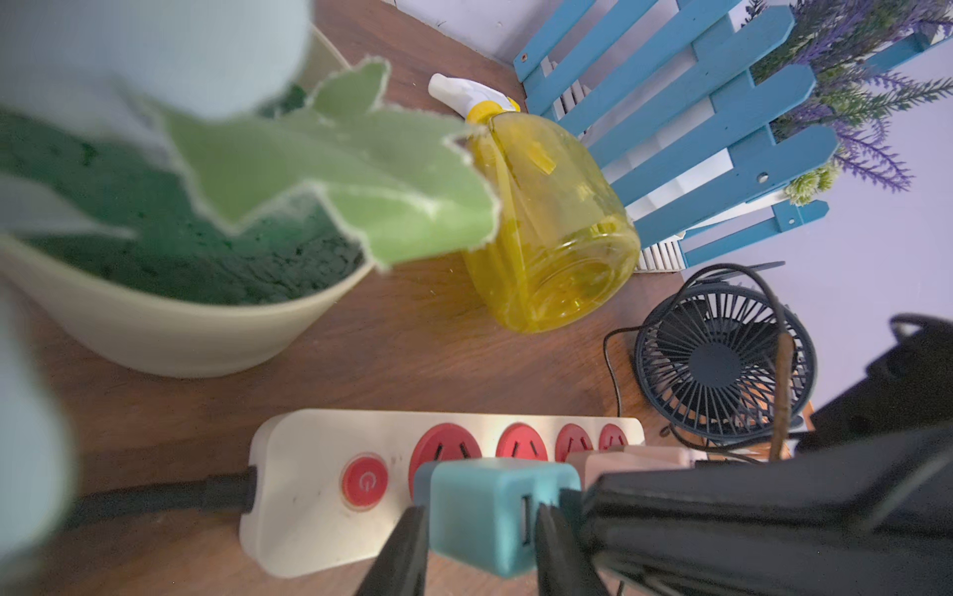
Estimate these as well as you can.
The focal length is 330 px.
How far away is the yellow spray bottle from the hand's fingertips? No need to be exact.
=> 122 mm
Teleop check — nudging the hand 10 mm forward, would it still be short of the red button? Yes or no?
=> yes
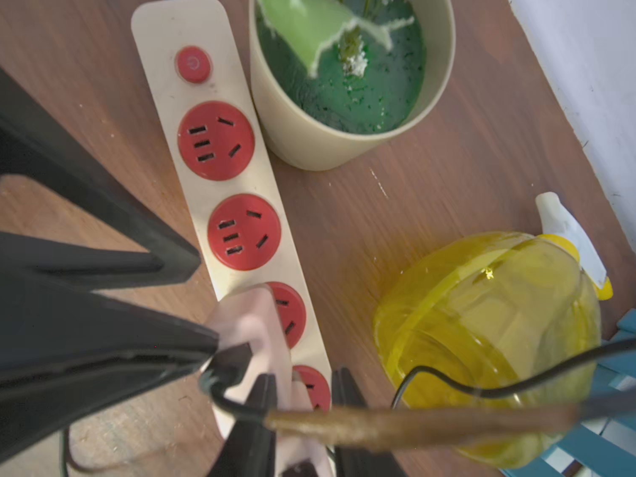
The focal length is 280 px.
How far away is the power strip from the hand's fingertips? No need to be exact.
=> 94 mm
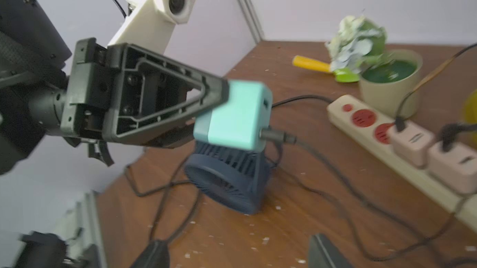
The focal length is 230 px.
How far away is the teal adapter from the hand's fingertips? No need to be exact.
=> 78 mm
